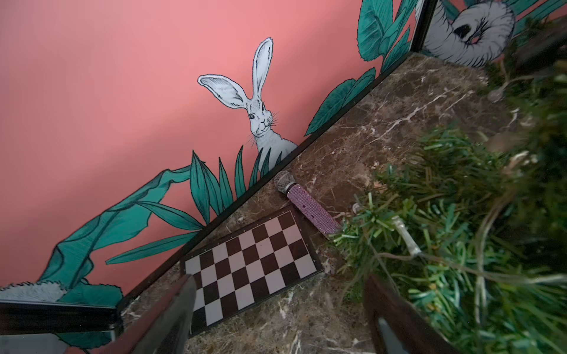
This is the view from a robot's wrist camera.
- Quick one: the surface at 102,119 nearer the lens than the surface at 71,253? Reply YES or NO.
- YES.
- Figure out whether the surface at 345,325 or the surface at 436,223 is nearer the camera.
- The surface at 436,223.
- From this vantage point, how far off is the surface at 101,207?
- 34.1 centimetres.
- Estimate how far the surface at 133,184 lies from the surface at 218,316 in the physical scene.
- 27.4 centimetres.
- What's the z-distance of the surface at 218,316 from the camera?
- 36.9 centimetres.
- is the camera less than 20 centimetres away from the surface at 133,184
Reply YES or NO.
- NO.
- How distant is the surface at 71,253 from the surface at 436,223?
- 52.4 centimetres.
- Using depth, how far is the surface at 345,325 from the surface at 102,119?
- 49.1 centimetres.
